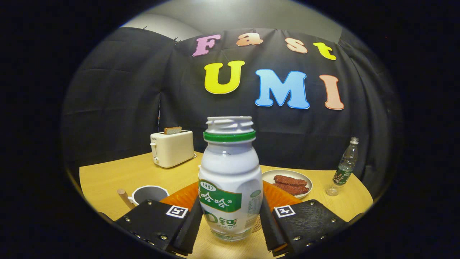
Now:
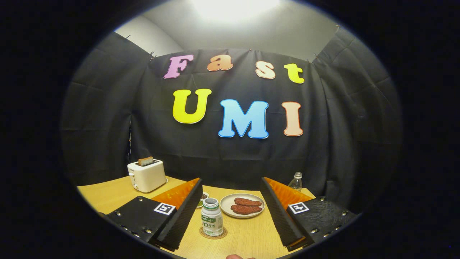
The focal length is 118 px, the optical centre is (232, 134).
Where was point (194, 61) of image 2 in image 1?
[221, 40]
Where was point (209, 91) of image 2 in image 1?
[242, 62]
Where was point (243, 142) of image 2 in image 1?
[282, 113]
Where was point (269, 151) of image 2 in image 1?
[311, 124]
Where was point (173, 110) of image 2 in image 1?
[205, 82]
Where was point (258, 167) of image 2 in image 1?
[299, 142]
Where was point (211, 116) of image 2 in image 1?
[246, 85]
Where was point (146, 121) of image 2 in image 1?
[175, 96]
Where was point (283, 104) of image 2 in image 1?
[320, 76]
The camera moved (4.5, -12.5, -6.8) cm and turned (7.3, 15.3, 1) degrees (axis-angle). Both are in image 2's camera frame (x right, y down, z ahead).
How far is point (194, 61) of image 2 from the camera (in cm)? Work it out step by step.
Same point in image 1: (221, 40)
Lens distortion: too large to triangulate
Depth by eye ≈ 86.4 cm
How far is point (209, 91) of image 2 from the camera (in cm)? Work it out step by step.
Same point in image 1: (242, 62)
Lens distortion: too large to triangulate
Depth by eye ≈ 82.8 cm
